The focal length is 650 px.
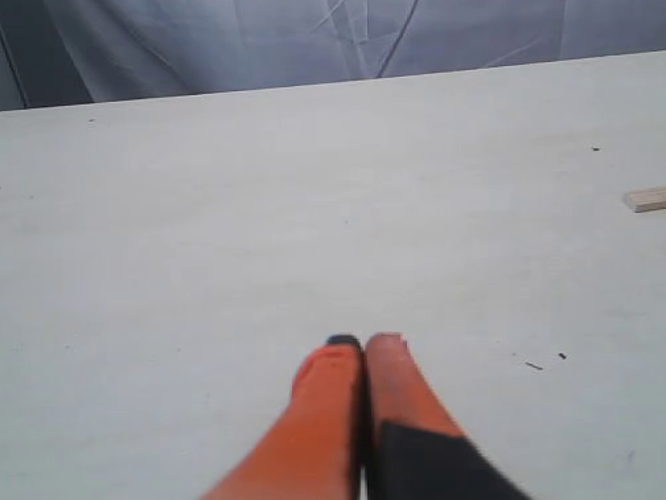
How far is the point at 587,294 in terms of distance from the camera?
38.9 cm

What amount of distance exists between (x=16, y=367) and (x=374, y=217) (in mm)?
241

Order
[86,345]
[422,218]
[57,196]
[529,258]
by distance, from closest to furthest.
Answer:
[86,345] → [529,258] → [422,218] → [57,196]

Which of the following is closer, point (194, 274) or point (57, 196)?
point (194, 274)

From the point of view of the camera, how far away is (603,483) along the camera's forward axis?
0.29 m

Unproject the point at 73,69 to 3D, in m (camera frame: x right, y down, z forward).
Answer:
(-0.365, -0.254, 0.923)

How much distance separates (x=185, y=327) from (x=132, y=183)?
0.19 meters

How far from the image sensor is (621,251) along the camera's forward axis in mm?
419

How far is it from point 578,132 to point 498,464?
0.35 m

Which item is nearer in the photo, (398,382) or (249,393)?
(398,382)

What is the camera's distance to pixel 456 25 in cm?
78.7

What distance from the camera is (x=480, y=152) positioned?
53.6 cm

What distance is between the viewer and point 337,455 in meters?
0.08

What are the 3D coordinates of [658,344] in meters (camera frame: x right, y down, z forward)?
(0.177, 0.051, 0.354)

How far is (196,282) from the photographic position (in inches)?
16.69

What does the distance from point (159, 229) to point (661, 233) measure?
1.143 ft

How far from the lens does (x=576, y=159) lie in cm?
51.9

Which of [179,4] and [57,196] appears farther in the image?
[179,4]

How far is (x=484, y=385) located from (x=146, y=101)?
475 mm

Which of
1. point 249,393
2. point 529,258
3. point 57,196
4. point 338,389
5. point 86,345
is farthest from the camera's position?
point 57,196

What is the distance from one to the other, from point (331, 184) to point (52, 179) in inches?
9.07

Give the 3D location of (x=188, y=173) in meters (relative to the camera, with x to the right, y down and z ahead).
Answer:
(-0.119, -0.063, 0.538)

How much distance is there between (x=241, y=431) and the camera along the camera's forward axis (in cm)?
32.9
